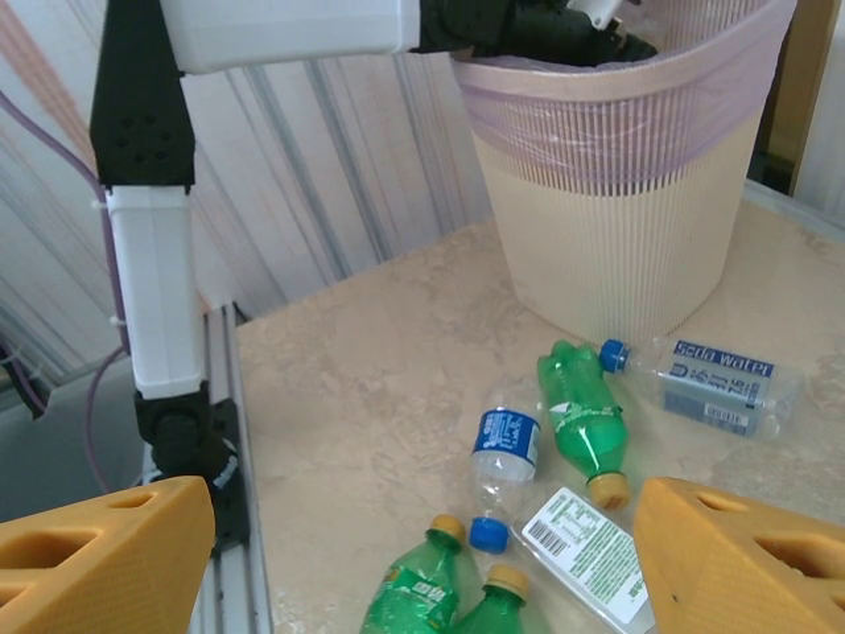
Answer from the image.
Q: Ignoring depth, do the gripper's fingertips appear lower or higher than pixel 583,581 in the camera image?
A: In the camera image, the gripper's fingertips appear higher than pixel 583,581.
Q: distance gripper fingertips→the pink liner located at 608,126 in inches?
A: Close to 13.9 inches.
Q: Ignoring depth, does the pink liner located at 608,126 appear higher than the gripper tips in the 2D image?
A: Yes.
